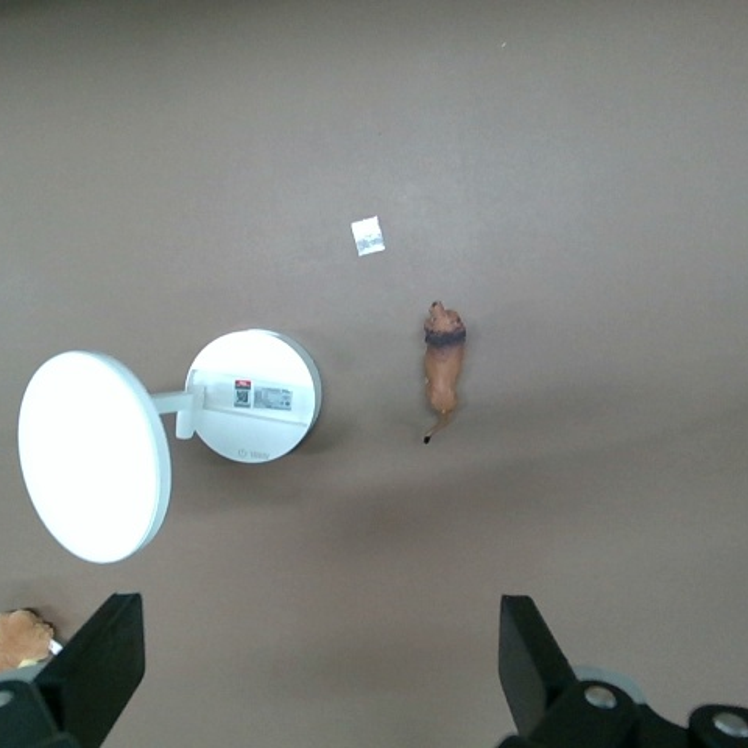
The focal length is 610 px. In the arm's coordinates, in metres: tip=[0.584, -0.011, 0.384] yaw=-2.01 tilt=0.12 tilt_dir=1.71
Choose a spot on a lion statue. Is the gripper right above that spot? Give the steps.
Lion statue: pixel (444, 368)
Where the gripper would land: (394, 382)
Gap right in the image ≈ 0.044 m
Gap up in the image ≈ 0.021 m
Image right, in the arm's axes = (cos(yaw), sin(yaw)) = (cos(-2.01), sin(-2.01)) = (-0.425, -0.905)
Image up, in the arm's axes = (-sin(yaw), cos(yaw)) = (0.905, -0.425)
Move = gap right × image right + gap up × image up = 0.044 × (-0.425, -0.905) + 0.021 × (0.905, -0.425) = (0.000, -0.049) m
Goal = tip + move = (0.584, -0.011) + (0.000, -0.049) = (0.584, -0.060) m
Length of the move = √(0.000² + (-0.049)²) = 0.049 m
Lined up (within 0.02 m)? 0.049 ≥ 0.02, so no
